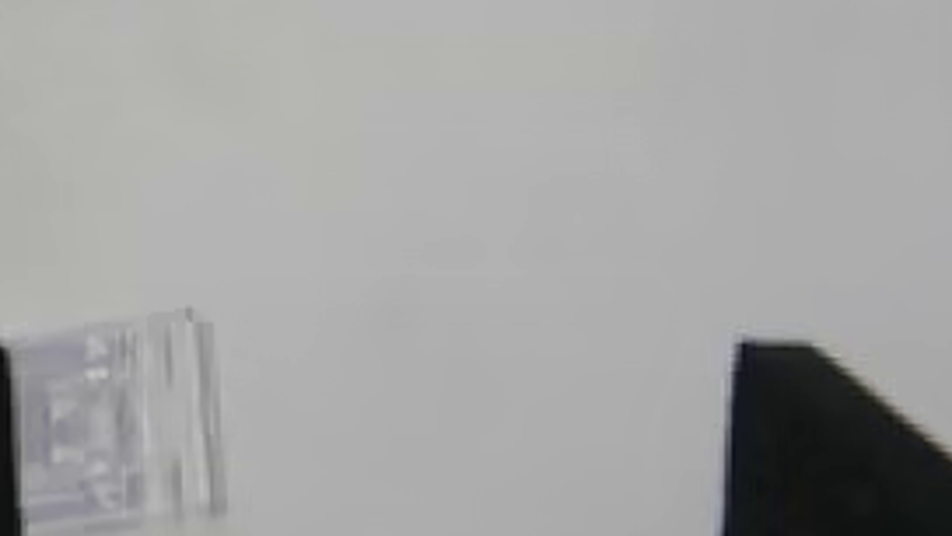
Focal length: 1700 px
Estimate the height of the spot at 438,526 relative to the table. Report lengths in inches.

0.0 in

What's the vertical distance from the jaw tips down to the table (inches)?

7.5 in

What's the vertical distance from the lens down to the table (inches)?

12.2 in

